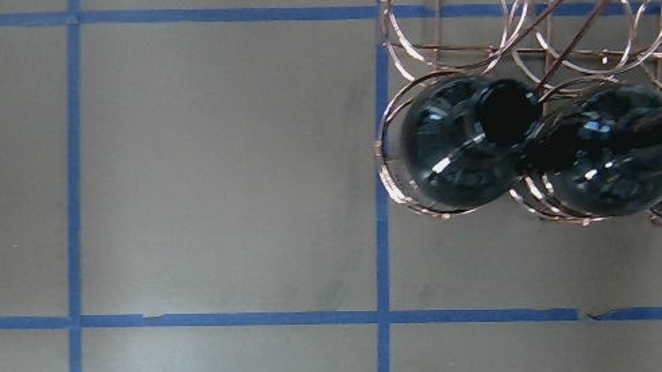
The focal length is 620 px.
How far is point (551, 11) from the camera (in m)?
0.483
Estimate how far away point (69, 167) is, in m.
0.490
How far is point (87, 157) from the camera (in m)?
0.490
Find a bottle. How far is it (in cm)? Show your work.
Pixel: (468, 167)
Opposite edges: (460, 209), (476, 76)
Size in pixels = √((476 - 460)² + (209 - 76)²) = 134 px
Real size ≈ 7.0 cm
Distance = focal length × real size / size in pixels = 620 × 7.0 / 134 = 32.4 cm
